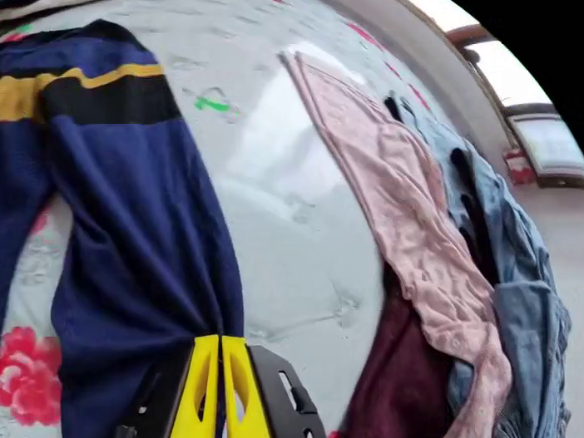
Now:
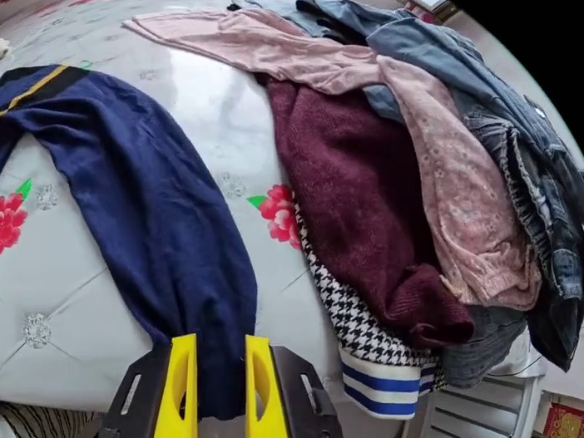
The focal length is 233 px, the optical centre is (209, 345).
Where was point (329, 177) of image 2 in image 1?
out of view
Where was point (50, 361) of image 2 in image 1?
out of view
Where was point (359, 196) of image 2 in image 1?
out of view
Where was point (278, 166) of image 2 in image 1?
[346, 413]
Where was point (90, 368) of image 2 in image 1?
out of view
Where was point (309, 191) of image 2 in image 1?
out of view
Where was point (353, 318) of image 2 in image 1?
out of view
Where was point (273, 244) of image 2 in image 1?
out of view
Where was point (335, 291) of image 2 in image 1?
out of view
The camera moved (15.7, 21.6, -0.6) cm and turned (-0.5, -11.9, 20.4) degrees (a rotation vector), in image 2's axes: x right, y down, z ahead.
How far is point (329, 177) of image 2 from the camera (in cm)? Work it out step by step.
Same point in image 1: out of view, so can't triangulate
Estimated depth ≈ 18.8 cm
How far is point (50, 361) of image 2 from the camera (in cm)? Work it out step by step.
Same point in image 1: out of view, so can't triangulate
Estimated depth ≈ 20.4 cm
